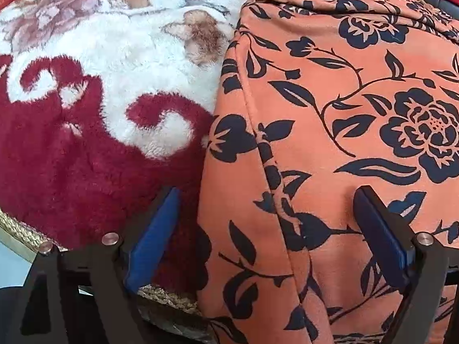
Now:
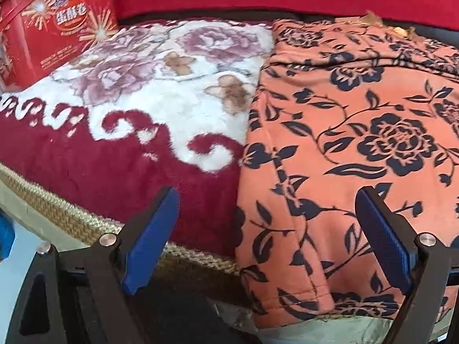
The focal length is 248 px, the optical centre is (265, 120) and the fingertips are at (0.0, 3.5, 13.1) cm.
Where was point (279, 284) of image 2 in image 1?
out of view
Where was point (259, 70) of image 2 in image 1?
[241, 8]
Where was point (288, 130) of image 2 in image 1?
[279, 94]
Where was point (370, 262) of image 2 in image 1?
[389, 304]
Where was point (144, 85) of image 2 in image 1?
[83, 21]
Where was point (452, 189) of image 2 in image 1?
out of view
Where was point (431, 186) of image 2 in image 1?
out of view
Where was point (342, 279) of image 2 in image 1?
[349, 322]
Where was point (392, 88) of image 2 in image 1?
[417, 56]
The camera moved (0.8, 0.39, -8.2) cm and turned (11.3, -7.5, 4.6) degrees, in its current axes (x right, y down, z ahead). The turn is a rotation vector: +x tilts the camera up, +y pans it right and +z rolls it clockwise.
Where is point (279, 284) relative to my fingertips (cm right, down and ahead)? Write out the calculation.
Match in image 1: out of view, so can't triangulate
Depth by eye ≈ 12.9 cm
Right of the camera ≈ 0.9 cm
Down from the camera ≈ 10.1 cm
From the fingertips = (right, down, depth) - fingertips = (0.9, 10.1, 12.9) - (0.0, 3.5, 13.1) = (0.9, 6.6, -0.2) cm
Would closing now pinch that exact spot? no
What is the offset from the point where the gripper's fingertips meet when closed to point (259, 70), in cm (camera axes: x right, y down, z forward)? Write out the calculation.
Match in image 1: (241, 8)
Lens distortion: small
Corrected for the turn = (241, 8) rotated by (-11.3, 7.5, -4.6) degrees = (268, 64)
Parallax in x = 268 - 259 = 9 px, too small to triangulate
Depth by eye ≈ 33.0 cm
Right of the camera = (x - centre x) · depth / focal length = (259 - 265) · 33.0 / 248 = -0.8 cm
Down from the camera = (y - centre y) · depth / focal length = (70 - 120) · 33.0 / 248 = -6.7 cm
From the fingertips = (right, down, depth) - fingertips = (-0.8, -6.7, 33.0) - (0.0, 3.5, 13.1) = (-0.8, -10.2, 19.9) cm
Would closing now pinch that exact spot? no
